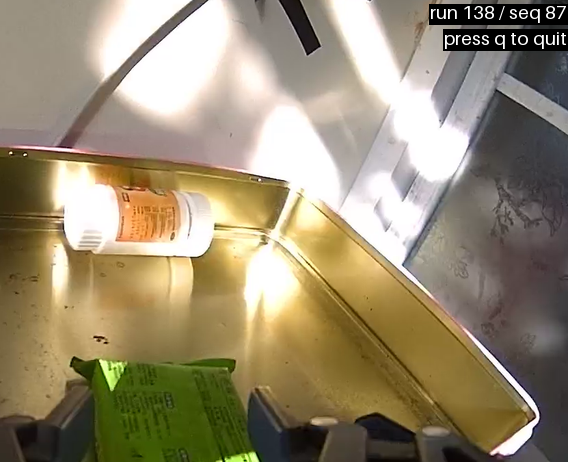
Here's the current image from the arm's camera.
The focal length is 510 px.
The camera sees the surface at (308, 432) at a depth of 11cm.
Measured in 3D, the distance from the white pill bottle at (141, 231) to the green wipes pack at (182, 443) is 19cm.
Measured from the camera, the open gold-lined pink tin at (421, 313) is 37cm away.
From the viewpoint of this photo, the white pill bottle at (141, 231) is 35cm away.
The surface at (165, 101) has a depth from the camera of 41cm.
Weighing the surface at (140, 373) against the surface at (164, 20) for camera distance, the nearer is the surface at (140, 373).
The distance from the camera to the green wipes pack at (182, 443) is 21cm.
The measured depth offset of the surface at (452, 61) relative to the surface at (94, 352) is 28cm.
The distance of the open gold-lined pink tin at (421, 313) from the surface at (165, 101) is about 27cm.
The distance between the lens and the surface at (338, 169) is 61cm.
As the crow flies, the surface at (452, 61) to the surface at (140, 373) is 49cm.
